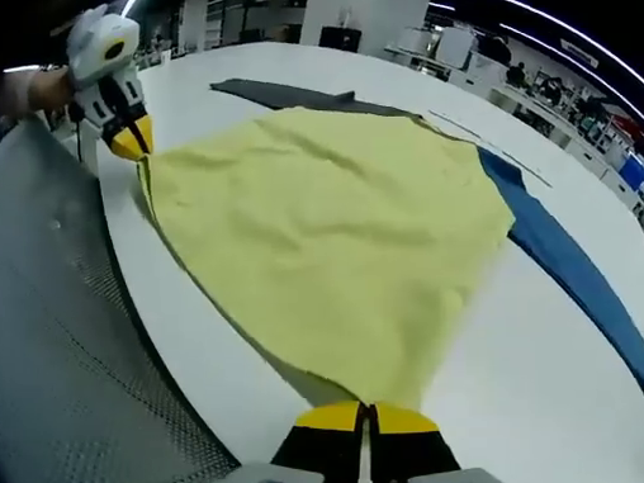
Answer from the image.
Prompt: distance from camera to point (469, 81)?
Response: About 172.7 cm.

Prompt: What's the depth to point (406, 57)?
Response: About 228.3 cm.

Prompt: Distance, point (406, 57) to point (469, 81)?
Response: About 89.7 cm.

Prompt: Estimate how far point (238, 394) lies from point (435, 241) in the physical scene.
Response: About 17.8 cm.

